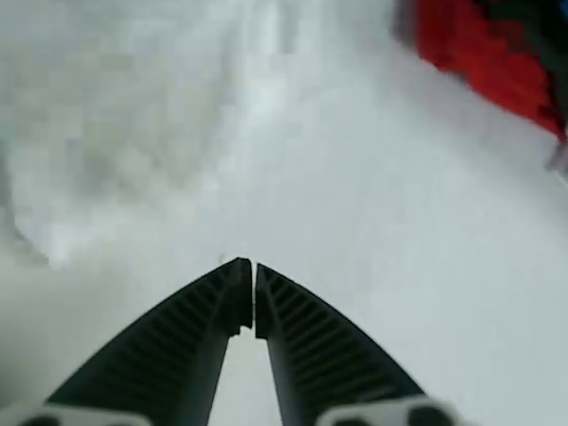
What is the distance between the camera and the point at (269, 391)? roughly 19.2 centimetres
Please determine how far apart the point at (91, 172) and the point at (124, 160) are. roughly 1.2 centimetres
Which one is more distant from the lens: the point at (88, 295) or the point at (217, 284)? the point at (88, 295)
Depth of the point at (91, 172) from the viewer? roughly 16.2 centimetres
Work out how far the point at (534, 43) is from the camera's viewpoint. roughly 14.8 centimetres
